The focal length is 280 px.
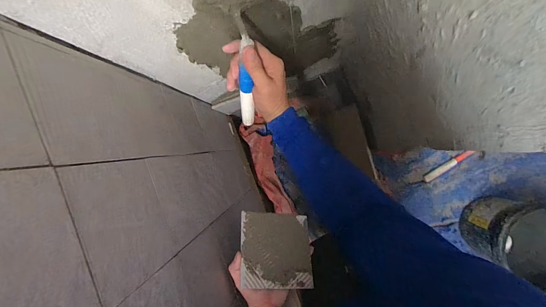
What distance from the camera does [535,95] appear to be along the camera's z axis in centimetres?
27.9

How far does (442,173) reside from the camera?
1.331 meters

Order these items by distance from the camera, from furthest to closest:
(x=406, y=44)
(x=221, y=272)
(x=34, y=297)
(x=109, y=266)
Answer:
(x=221, y=272), (x=406, y=44), (x=109, y=266), (x=34, y=297)

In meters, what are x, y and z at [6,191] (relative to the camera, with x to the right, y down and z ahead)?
(-0.206, 0.029, 0.215)

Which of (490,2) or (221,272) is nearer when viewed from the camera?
(490,2)

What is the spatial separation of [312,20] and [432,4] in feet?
0.770

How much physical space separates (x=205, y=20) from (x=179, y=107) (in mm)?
262

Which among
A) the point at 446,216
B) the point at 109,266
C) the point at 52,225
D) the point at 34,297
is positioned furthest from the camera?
the point at 446,216

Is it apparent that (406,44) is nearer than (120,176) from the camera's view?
No

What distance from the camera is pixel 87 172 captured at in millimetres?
301

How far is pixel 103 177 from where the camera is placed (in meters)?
0.321

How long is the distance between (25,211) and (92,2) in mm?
225

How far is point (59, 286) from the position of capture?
9.03 inches

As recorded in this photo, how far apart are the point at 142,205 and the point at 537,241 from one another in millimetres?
1530

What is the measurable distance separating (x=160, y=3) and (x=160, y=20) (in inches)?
1.40

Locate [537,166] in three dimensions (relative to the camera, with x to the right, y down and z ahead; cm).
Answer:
(126.7, 6.3, 133.1)

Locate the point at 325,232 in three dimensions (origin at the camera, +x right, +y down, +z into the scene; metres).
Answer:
(0.221, 0.332, 1.167)

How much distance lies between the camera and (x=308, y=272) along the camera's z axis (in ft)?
1.851

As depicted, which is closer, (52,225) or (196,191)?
(52,225)

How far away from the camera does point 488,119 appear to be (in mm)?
356

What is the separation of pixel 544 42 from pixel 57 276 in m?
0.471

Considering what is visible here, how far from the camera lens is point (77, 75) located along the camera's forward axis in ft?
1.098

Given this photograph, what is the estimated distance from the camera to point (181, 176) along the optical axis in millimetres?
517
